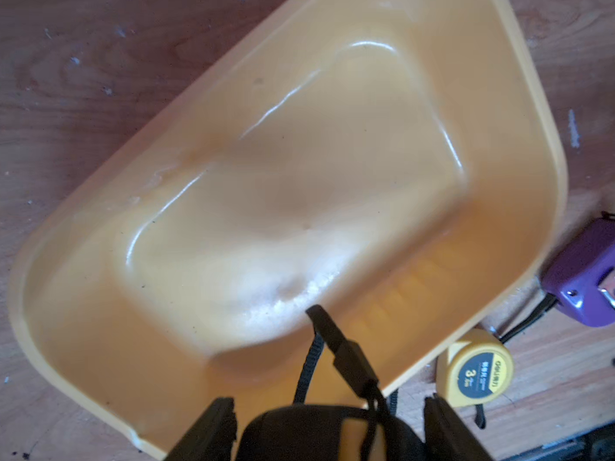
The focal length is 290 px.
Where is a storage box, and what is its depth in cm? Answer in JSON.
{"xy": [84, 310], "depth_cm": 15.3}
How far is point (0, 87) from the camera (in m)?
0.147
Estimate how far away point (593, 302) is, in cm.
22.6
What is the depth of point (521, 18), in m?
0.184
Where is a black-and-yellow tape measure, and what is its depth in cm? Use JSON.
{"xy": [310, 453], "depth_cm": 7.0}
